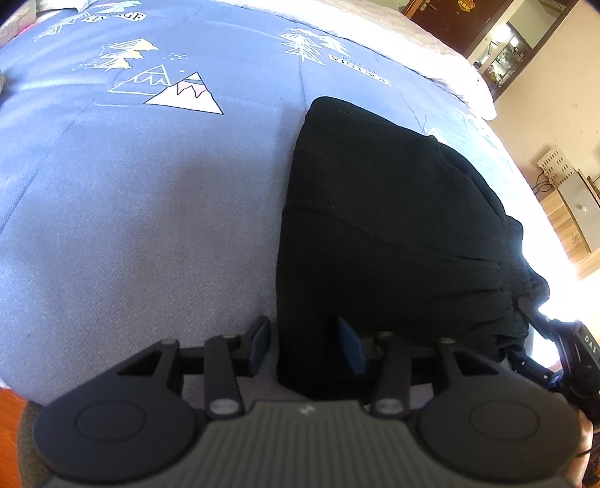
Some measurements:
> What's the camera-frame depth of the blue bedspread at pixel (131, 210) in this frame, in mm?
~160 mm
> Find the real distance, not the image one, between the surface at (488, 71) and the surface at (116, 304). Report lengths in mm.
~4685 mm
